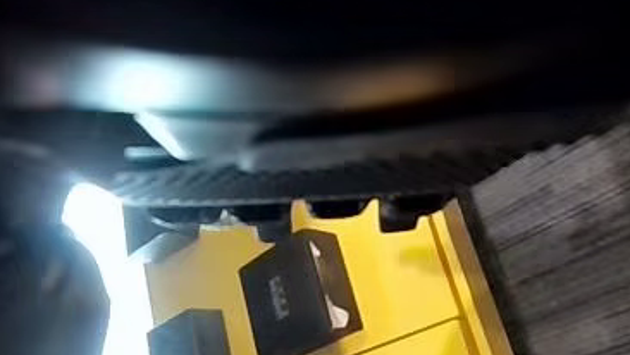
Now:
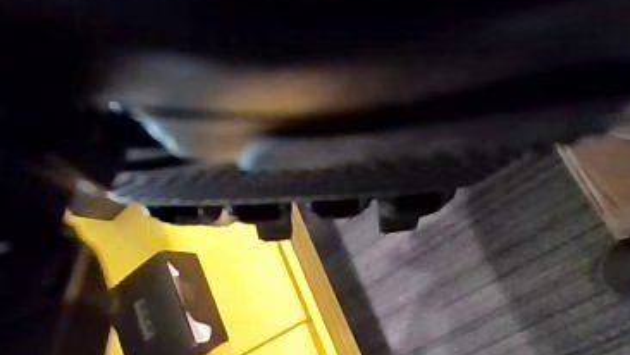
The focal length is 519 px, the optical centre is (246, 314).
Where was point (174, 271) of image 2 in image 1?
[315, 250]
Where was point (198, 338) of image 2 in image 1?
[335, 323]
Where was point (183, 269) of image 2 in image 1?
[324, 250]
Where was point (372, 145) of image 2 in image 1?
on the gripper
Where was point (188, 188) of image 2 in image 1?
on the gripper
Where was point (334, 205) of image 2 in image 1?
on the gripper
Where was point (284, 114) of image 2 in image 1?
on the gripper
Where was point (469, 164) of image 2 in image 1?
on the gripper
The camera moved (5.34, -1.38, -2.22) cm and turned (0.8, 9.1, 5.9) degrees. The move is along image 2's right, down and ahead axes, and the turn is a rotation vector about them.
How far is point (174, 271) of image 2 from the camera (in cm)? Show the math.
Match in image 1: (315, 250)
Lens distortion: small
Without the rotation = (315, 250) rotated by (-0.8, -9.1, -5.9) degrees = (226, 255)
Disparity in x = 226 - 174 = 52 px
Pixels from centre = 226 - 246 = -20 px
Depth = (focal length * move right - pixels from centre * move ahead) / disparity = (519 * 5.34 - (-20) * (-2.22)) / 52 = (2771.46 - 44.4) / 52 = 2727.06 / 52 = 52.4 cm
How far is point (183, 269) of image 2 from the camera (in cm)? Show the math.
Match in image 1: (324, 250)
Lens distortion: small
Without the rotation = (324, 250) rotated by (-0.8, -9.1, -5.9) degrees = (235, 255)
Disparity in x = 235 - 183 = 52 px
Pixels from centre = 235 - 246 = -11 px
Depth = (focal length * move right - pixels from centre * move ahead) / disparity = (519 * 5.34 - (-11) * (-2.22)) / 52 = (2771.46 - 24.42) / 52 = 2747.04 / 52 = 52.8 cm
